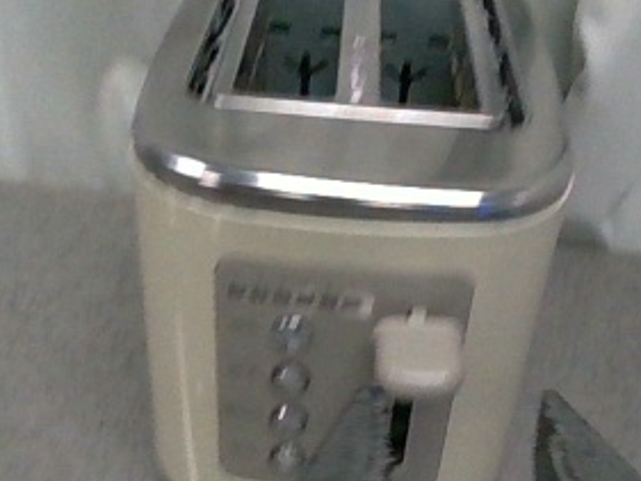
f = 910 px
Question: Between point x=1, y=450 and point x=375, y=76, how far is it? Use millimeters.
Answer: It's about 244 millimeters.

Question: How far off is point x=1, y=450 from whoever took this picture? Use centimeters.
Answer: It's roughly 42.1 centimeters from the lens.

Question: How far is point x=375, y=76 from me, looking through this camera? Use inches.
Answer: 13.2 inches.

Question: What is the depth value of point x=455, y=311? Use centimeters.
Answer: 29.3 centimeters or so.

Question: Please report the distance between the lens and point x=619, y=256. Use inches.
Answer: Looks like 22.9 inches.

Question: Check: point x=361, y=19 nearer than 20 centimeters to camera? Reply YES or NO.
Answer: NO

